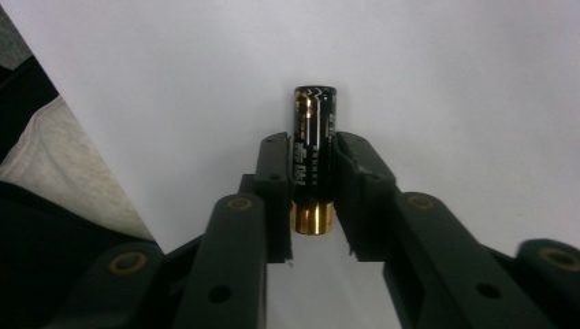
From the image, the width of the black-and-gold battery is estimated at 1.2 cm.
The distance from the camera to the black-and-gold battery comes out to 9.0 cm.
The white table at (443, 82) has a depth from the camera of 10.3 cm.
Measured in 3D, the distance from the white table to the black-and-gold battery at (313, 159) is 5.5 cm.
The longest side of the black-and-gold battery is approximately 4.5 cm.
